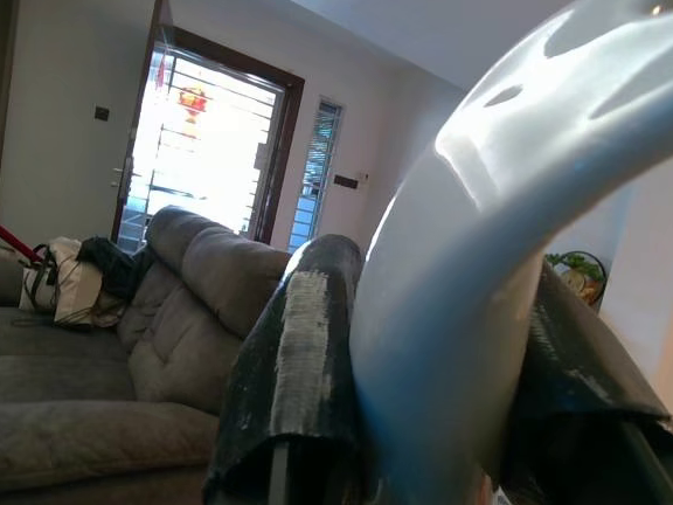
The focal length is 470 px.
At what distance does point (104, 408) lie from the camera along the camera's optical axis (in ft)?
3.26

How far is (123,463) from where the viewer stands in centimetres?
90.5

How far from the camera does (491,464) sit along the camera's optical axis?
0.198ft

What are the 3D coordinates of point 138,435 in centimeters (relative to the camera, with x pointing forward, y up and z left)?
(93.7, -35.8, 38.7)

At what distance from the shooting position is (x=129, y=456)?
910mm

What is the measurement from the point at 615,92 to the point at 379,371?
0.04 meters

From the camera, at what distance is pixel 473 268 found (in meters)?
0.06

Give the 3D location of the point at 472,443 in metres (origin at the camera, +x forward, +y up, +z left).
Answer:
(0.058, -0.023, -0.017)

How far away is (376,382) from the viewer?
0.186 feet

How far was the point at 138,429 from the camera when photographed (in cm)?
94.7

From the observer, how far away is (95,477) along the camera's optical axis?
0.89 m

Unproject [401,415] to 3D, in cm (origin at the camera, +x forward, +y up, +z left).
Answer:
(5.7, -2.0, -0.8)

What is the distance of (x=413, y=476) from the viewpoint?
0.06 metres

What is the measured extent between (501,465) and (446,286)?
2.5cm
